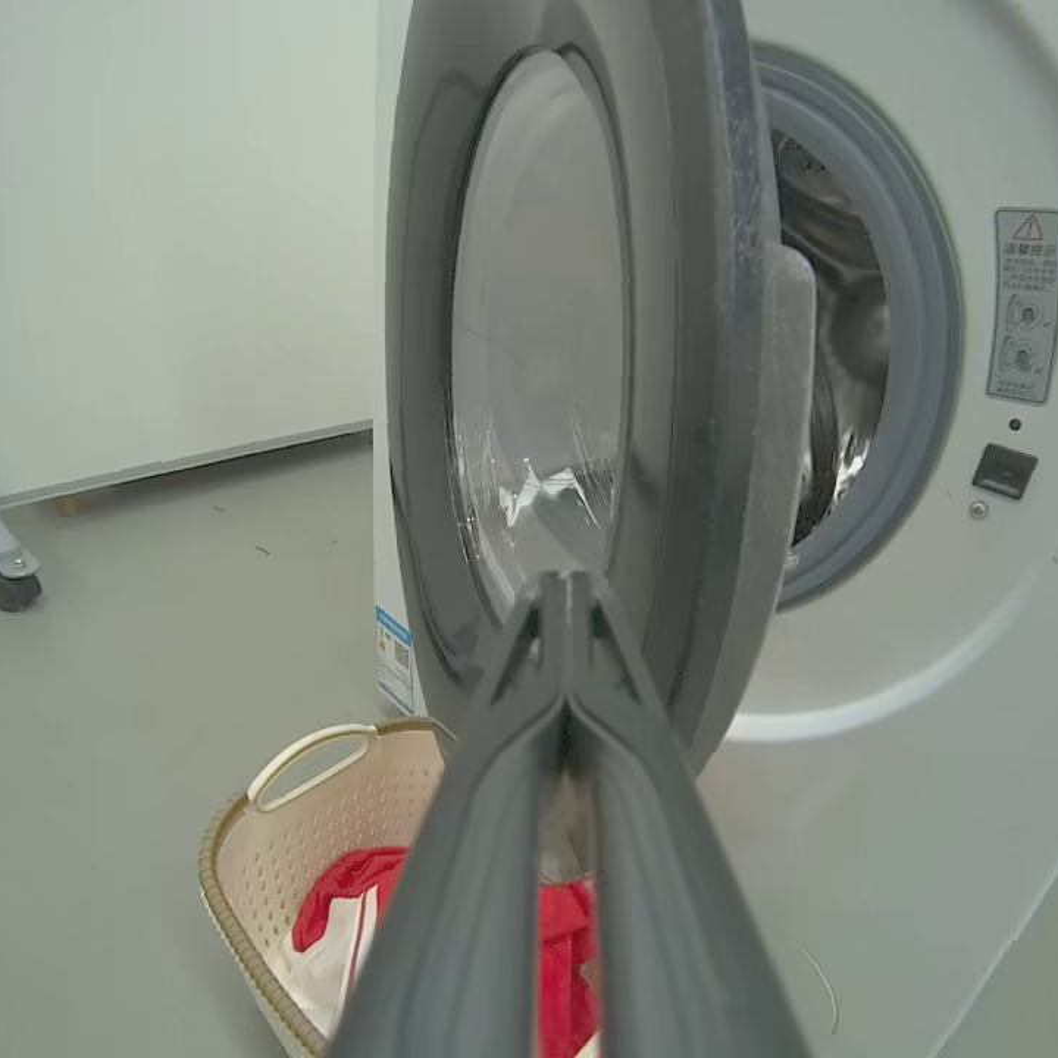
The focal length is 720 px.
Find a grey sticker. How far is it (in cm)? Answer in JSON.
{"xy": [1030, 254], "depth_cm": 29.6}
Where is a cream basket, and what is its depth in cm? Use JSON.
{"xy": [279, 835], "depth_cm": 54.5}
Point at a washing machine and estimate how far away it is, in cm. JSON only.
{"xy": [880, 296], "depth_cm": 34.3}
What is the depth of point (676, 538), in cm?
19.3
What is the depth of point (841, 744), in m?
0.410
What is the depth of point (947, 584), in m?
0.359
